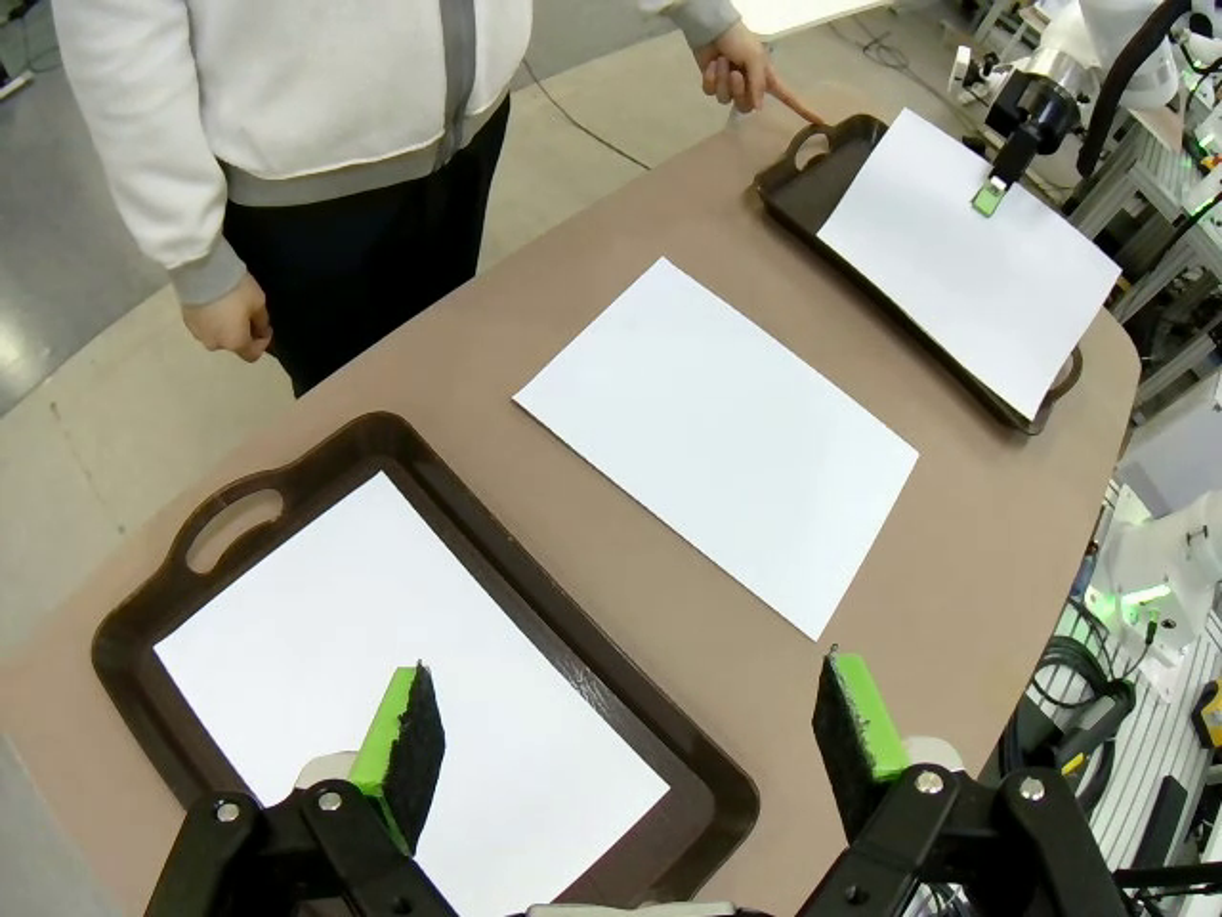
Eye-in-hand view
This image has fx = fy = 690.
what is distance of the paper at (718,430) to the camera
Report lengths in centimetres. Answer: 55.4
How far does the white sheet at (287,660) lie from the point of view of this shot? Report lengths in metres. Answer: 0.411
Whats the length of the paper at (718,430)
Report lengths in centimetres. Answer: 29.6
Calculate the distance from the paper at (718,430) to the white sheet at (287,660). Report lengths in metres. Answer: 0.368
